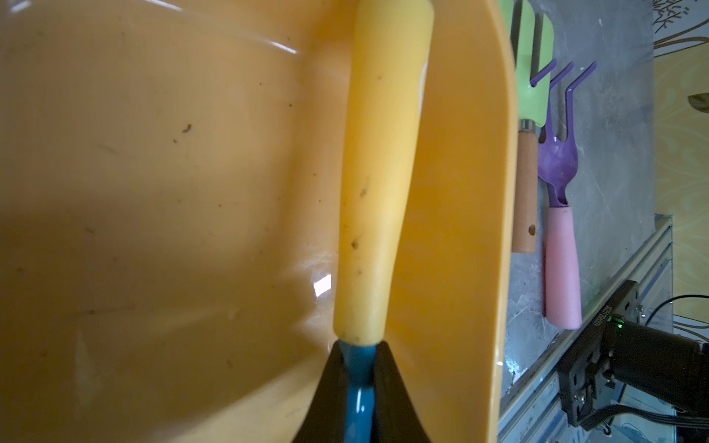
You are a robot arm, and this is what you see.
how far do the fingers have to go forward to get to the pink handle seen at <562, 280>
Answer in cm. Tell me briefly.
The pink handle seen at <562, 280>: 10.8 centimeters.
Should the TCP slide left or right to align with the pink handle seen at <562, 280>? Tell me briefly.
That's right.
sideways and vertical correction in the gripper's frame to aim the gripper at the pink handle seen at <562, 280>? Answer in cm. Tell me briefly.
It's 18.3 centimeters right and 6.0 centimeters down.
